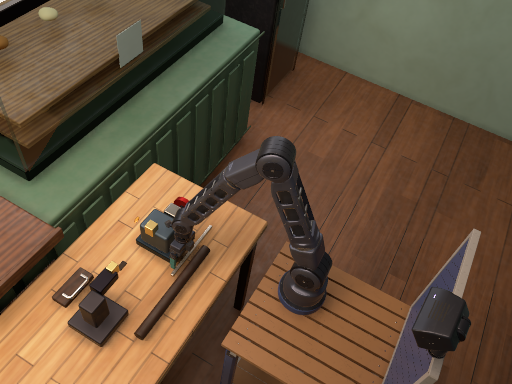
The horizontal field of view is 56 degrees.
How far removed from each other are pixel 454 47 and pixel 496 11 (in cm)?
40.1

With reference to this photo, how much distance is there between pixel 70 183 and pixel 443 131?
315.8 centimetres

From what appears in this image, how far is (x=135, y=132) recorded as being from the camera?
2328mm

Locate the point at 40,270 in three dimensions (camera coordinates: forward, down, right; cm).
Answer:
(199.7, 32.8, -90.0)

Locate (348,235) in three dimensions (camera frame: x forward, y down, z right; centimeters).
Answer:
(326.5, 29.7, 63.2)

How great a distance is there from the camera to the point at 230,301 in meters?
2.86

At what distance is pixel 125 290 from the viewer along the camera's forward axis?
1.91 meters

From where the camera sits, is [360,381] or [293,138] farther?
[293,138]

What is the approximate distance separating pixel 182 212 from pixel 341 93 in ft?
9.38

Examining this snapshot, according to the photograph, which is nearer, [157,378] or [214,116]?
[157,378]

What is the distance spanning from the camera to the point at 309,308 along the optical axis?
191.7 cm

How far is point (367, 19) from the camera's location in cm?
402.4

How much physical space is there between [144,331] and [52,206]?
67.3 centimetres

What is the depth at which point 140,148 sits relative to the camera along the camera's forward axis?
228.0 cm

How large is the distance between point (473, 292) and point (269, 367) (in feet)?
6.17

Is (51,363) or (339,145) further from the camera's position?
(339,145)

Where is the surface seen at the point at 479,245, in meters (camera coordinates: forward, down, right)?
(3.341, 0.374, 1.562)

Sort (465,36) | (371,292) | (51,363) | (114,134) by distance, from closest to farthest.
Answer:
(51,363), (371,292), (114,134), (465,36)

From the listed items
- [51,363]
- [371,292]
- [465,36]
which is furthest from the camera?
[465,36]

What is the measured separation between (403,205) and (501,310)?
0.93 meters

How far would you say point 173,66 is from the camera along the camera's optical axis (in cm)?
268.7

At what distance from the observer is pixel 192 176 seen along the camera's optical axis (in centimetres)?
311.3

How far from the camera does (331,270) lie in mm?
2090
